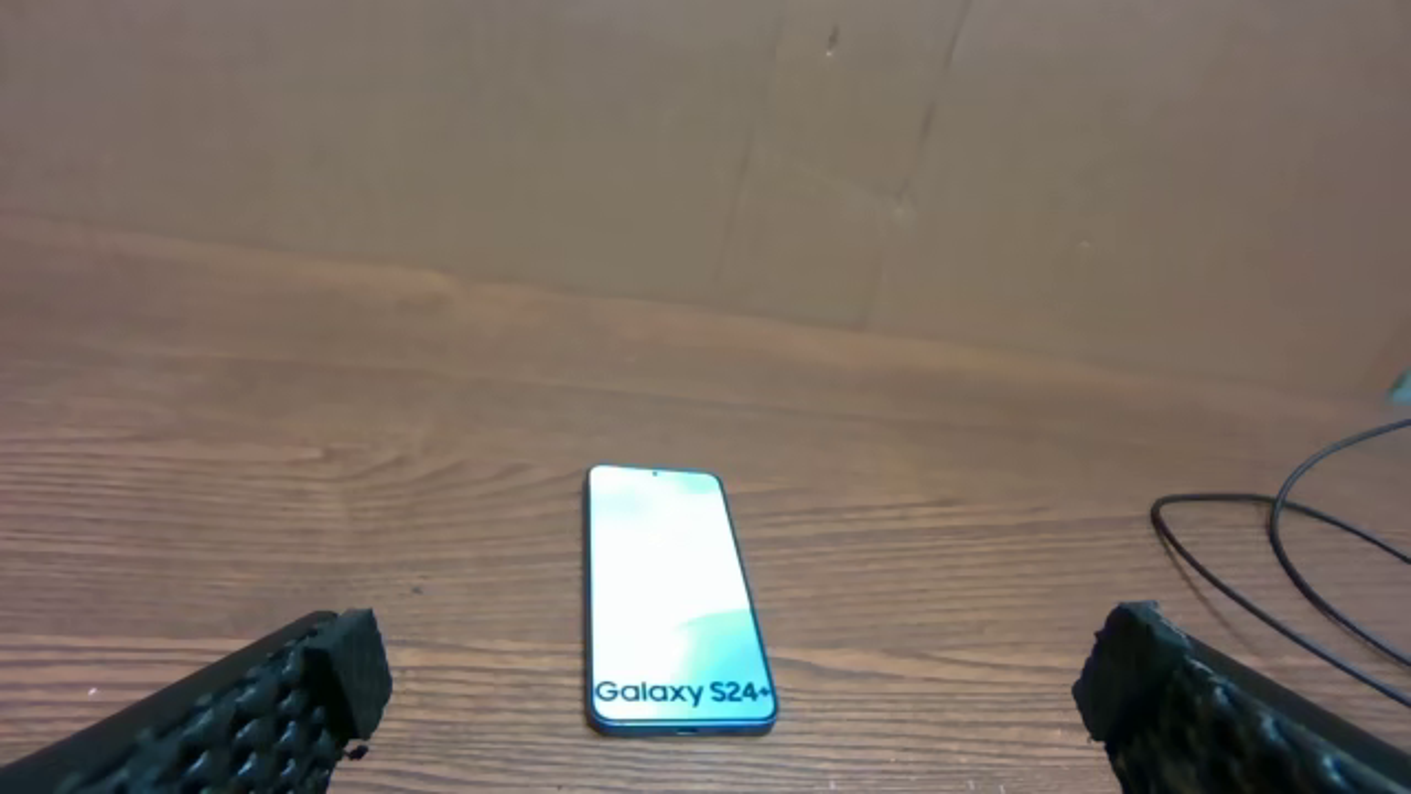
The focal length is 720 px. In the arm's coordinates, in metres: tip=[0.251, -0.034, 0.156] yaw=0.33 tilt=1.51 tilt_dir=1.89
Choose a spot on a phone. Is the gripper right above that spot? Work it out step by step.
Phone: pixel (677, 676)
Going straight down, the gripper lands: below the image
Offset right in the image ≈ 0.025 m
Offset up in the image ≈ 0.126 m
Image right, in the arm's axes = (cos(yaw), sin(yaw)) = (cos(0.33), sin(0.33)) = (0.946, 0.324)
Image up, in the arm's axes = (-sin(yaw), cos(yaw)) = (-0.324, 0.946)
Move = offset right × image right + offset up × image up = 0.025 × (0.946, 0.324) + 0.126 × (-0.324, 0.946) = (-0.017, 0.127) m
New position = tip + move = (0.251, -0.034) + (-0.017, 0.127) = (0.234, 0.093) m
Length of the move = √((-0.017)² + 0.127²) = 0.128 m
Lined up (within 0.02 m)? 0.128 ≥ 0.02, so no
